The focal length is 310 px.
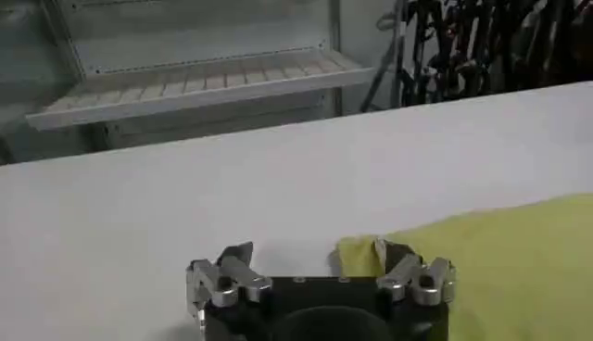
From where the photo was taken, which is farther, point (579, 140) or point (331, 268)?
point (579, 140)

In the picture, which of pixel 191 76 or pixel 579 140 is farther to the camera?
pixel 191 76

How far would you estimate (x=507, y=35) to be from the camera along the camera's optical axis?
3.811ft

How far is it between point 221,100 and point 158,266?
25.79 inches

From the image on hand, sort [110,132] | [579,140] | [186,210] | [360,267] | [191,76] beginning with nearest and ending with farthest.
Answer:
[360,267]
[186,210]
[579,140]
[191,76]
[110,132]

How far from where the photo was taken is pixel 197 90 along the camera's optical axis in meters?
0.818

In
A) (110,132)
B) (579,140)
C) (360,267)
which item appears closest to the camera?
(360,267)

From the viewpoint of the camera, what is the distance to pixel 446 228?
23.5 cm

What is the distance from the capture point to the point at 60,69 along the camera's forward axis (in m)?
0.946

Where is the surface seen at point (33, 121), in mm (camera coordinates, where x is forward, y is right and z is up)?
(735, -639, 127)

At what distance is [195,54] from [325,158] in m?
0.919

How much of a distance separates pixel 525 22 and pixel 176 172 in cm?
150.7

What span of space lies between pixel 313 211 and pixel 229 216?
0.073m

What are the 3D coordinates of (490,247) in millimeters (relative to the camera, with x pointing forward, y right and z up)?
(215, 137, -52)

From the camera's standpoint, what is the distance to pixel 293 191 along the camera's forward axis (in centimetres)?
29.3

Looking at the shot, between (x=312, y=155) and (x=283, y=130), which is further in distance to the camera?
(x=283, y=130)

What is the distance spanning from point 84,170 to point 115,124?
0.859m

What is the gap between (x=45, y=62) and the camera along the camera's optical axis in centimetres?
87.9

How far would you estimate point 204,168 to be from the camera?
0.341 metres

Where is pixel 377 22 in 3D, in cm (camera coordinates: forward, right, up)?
(113.0, 29.7, 56.3)

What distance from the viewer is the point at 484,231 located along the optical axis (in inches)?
9.04

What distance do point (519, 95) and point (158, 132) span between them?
43.21 inches

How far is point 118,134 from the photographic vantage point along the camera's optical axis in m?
1.110
